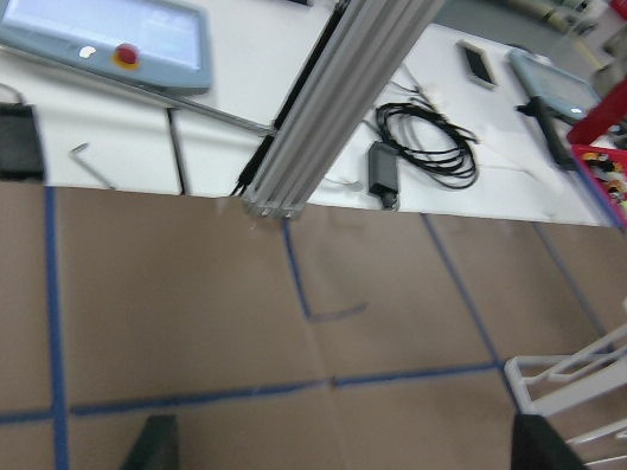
Is the surface at [513, 160] farther from the camera than the surface at [106, 133], or is it the other way around?
Comparing the surface at [513, 160] with the surface at [106, 133], the object at greater depth is the surface at [513, 160].

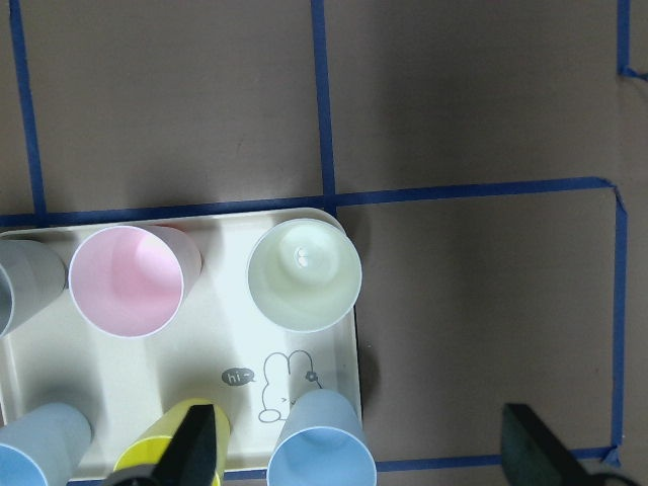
Is the surface at [506, 406] farther from the camera than the surface at [78, 231], or is it the other way around?
Comparing the surface at [506, 406] with the surface at [78, 231], the object at greater depth is the surface at [78, 231].

